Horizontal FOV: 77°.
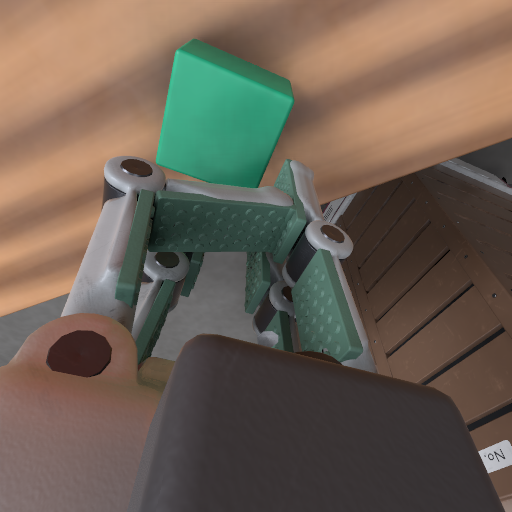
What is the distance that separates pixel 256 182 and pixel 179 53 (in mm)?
60

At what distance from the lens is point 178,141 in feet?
0.467

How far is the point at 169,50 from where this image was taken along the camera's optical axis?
5.91 inches

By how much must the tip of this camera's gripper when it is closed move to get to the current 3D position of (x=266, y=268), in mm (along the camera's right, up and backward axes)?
(10, -20, 10)

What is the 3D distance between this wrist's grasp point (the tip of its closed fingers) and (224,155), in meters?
0.033

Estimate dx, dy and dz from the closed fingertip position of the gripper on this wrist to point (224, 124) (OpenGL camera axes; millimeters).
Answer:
(-7, 41, -2)

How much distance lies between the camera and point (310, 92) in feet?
0.524

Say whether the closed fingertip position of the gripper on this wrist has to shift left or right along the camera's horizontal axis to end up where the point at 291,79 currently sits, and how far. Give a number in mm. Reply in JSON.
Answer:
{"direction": "right", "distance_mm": 24}

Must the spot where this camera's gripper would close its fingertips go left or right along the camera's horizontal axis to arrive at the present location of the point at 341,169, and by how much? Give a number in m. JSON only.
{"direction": "right", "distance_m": 0.056}

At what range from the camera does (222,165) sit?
14.9cm

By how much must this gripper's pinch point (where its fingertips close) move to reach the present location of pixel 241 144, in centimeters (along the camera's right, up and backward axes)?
(0.0, 3.4, -0.7)

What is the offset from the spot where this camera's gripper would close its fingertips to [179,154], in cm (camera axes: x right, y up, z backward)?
(-2.9, 3.1, -1.1)

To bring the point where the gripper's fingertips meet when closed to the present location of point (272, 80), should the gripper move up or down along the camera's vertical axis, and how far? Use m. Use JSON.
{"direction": "up", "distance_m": 0.061}

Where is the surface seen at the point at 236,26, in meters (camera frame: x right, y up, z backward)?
(-0.009, 0.103, -0.143)

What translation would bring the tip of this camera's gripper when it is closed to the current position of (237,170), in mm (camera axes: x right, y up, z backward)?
(-3, 25, -15)

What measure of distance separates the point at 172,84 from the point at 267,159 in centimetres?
4.9

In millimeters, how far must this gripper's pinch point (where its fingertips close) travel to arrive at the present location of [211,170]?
33

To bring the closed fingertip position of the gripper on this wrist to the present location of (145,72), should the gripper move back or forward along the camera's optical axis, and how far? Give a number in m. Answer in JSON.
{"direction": "forward", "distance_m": 0.021}

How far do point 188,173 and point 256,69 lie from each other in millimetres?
56

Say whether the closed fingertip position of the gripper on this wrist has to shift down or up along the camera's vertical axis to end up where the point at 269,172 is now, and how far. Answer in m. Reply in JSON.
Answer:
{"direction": "up", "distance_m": 0.034}
